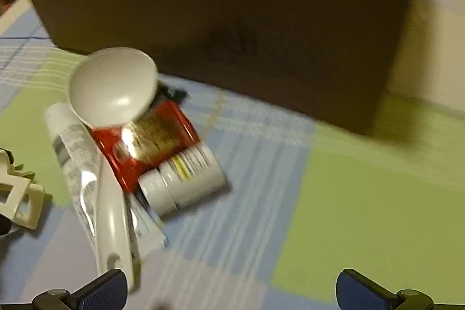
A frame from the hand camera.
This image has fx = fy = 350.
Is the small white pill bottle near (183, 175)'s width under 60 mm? yep
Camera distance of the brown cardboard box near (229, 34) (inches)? Roughly 8.0 in from the viewpoint.
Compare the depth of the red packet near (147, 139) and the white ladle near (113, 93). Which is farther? I think the white ladle.
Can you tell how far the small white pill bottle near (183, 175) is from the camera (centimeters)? Estimated at 19.1 cm.
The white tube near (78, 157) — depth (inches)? About 8.4 in from the camera.
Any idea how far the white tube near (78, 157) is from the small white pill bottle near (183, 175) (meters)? I'd say 0.079 m.
